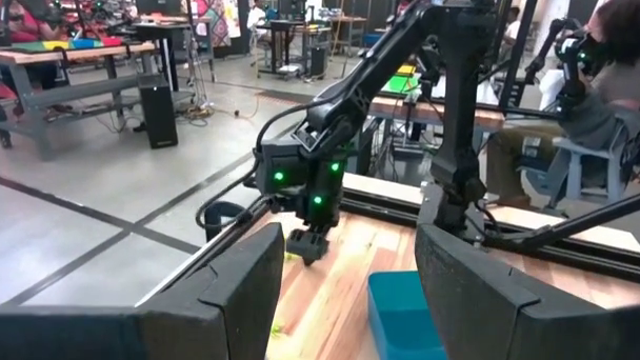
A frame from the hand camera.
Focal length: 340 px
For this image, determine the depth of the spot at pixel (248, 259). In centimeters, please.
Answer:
That's 7.7 cm.
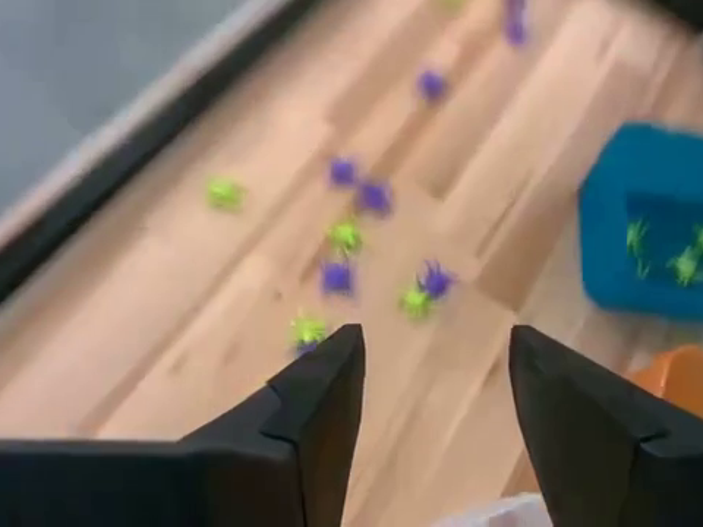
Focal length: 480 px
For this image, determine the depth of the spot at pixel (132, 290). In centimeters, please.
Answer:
That's 31.6 cm.
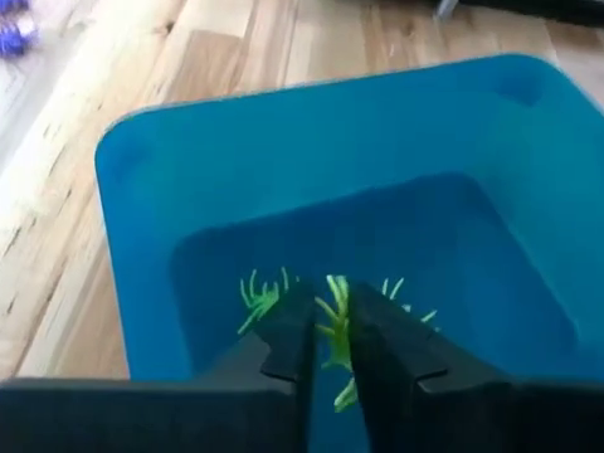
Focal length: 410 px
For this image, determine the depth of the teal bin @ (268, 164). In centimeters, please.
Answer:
That's 16.9 cm.
